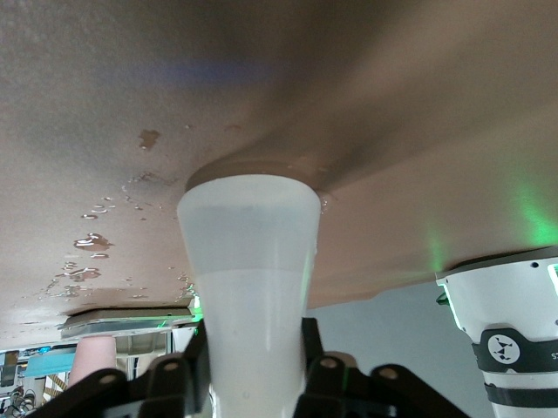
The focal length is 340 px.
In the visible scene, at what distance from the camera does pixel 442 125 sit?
0.13 m

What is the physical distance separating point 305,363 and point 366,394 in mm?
26

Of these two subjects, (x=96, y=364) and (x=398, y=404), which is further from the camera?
(x=96, y=364)

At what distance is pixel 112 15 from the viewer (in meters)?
0.07

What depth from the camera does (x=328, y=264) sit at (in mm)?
389

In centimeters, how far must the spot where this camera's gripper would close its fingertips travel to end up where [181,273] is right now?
20.1

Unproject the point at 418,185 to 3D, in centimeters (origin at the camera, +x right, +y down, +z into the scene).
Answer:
(7.6, -1.4, 18.6)

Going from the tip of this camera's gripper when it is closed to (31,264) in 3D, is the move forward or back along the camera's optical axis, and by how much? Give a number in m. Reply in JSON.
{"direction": "forward", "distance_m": 0.088}

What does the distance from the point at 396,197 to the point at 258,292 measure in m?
0.11

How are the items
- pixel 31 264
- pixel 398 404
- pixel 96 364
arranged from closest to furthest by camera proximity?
pixel 398 404 < pixel 31 264 < pixel 96 364

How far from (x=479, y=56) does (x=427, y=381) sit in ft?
4.99

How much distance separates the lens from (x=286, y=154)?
0.14 m

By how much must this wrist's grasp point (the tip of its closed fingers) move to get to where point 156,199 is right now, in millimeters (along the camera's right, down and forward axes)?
(-51, -65, 3)

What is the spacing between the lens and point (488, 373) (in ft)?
1.51

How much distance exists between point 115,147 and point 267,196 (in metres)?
0.06

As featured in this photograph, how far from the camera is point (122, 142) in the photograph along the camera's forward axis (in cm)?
11.8

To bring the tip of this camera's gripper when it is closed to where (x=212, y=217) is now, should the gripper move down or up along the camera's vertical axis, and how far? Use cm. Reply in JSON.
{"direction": "up", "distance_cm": 5.7}

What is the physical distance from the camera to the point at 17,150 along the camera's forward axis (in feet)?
0.38

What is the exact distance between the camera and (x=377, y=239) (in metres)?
0.30

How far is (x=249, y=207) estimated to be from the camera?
13.2 centimetres

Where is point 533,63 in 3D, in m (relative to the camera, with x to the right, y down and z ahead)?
(0.077, -0.045, 0.102)

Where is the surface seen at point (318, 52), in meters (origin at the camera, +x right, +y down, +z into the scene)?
(0.010, -0.042, 0.089)

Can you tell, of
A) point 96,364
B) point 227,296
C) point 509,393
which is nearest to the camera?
point 227,296

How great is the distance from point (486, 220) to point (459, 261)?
252 millimetres

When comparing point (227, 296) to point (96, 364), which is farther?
point (96, 364)

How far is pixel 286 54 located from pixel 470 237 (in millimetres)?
315

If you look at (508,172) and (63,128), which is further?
(508,172)
